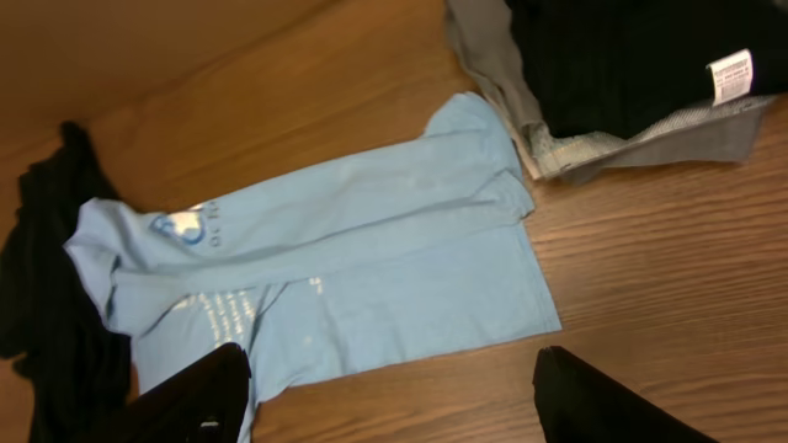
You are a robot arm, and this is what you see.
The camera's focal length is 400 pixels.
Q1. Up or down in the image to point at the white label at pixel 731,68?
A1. Up

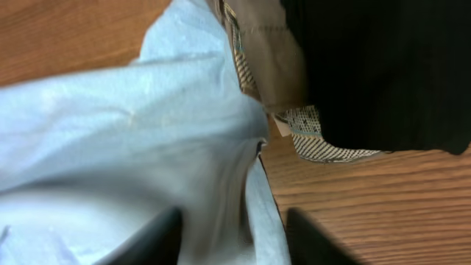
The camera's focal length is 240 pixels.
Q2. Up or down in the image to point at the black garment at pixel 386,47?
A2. Up

